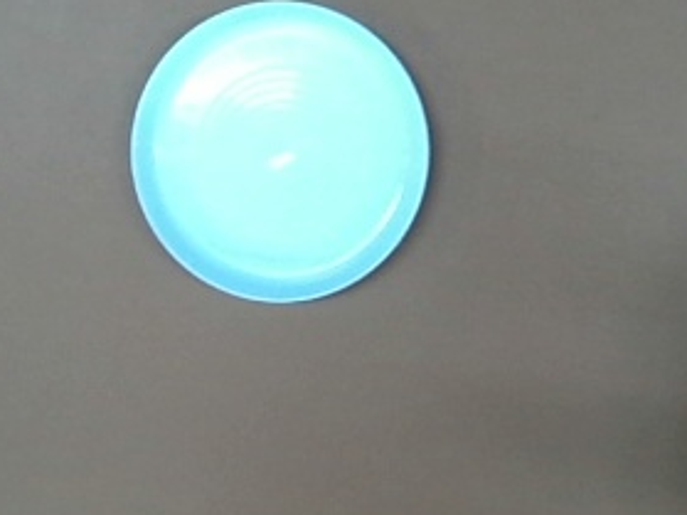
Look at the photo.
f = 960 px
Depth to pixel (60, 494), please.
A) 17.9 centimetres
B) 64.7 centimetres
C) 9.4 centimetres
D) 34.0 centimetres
B) 64.7 centimetres
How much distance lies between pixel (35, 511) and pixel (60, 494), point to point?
2.2 centimetres.
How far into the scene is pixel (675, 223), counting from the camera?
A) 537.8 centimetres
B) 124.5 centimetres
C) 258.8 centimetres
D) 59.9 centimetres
D) 59.9 centimetres
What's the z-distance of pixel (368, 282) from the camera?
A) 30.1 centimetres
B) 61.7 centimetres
B) 61.7 centimetres
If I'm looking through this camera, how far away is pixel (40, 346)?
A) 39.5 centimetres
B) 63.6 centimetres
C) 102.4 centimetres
B) 63.6 centimetres
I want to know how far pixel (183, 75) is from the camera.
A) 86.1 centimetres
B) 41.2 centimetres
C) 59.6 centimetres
C) 59.6 centimetres
